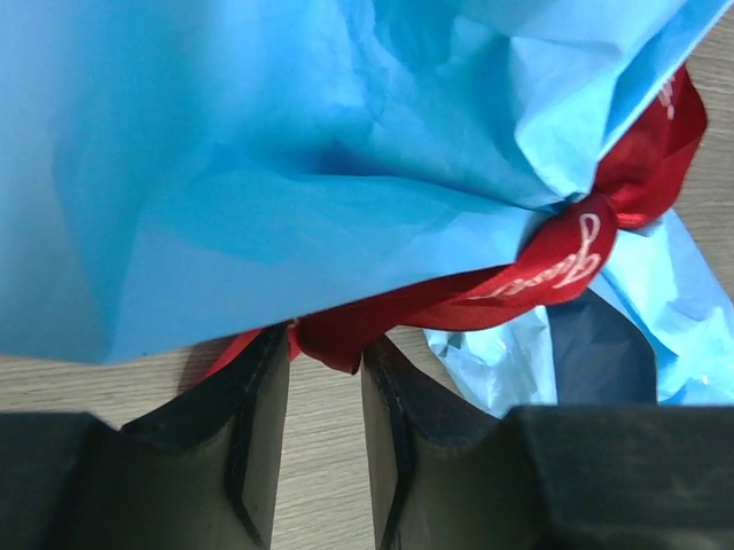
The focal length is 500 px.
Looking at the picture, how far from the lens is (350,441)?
0.676ft

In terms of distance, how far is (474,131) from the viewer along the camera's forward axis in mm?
98

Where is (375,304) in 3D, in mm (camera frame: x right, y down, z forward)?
(2, 7, 113)

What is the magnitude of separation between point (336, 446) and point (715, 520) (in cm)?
18.4

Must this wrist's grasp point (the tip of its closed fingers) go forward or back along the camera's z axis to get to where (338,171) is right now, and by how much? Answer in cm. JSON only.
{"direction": "back", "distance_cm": 3.6}

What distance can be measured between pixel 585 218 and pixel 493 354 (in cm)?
6.1

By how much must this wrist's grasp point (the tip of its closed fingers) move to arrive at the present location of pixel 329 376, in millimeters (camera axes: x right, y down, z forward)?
(0, 20, 39)

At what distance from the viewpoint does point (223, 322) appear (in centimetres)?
6.1

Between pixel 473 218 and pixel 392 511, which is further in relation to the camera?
pixel 473 218

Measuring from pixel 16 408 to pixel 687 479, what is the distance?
0.162m

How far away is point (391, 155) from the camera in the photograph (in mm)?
109

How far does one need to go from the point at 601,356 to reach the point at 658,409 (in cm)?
12.0

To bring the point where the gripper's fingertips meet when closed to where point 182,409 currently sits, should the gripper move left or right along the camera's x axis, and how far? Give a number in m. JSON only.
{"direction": "left", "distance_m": 0.017}

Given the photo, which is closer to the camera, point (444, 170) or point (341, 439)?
point (444, 170)

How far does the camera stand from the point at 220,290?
0.206 ft

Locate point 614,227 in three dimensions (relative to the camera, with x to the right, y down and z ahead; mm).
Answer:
(57, -11, 119)

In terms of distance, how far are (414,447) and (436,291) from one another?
0.164 feet

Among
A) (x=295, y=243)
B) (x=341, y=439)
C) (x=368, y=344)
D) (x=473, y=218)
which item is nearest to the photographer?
(x=295, y=243)

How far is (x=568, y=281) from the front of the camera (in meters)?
0.115

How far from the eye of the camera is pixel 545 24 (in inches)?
3.34

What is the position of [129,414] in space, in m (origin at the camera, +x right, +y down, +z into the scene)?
(-0.077, 0.045, 0.154)

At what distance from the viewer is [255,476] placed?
83mm

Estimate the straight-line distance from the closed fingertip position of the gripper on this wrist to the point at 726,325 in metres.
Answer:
0.151

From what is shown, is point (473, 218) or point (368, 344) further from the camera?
point (368, 344)

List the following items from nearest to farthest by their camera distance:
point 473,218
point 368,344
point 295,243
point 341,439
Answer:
1. point 295,243
2. point 473,218
3. point 368,344
4. point 341,439

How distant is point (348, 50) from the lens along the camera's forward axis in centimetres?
9.7

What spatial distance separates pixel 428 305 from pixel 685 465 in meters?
0.076
